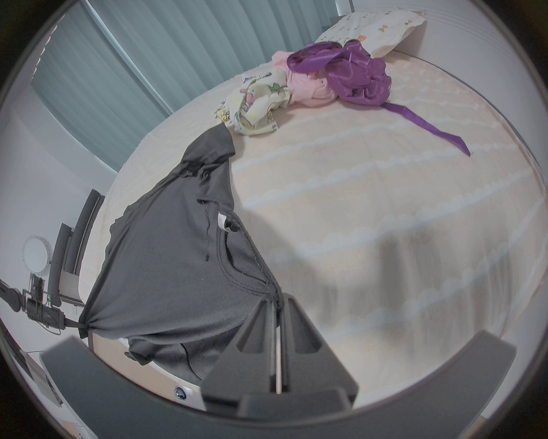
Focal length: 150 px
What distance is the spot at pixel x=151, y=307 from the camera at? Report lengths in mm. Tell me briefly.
Its depth is about 158 mm.
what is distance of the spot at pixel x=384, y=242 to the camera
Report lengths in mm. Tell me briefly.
Around 120 mm.
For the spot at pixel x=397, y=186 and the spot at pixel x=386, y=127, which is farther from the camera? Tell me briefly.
The spot at pixel x=386, y=127 lies farther out.
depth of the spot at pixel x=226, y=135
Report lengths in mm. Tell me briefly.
Its depth is about 229 mm.
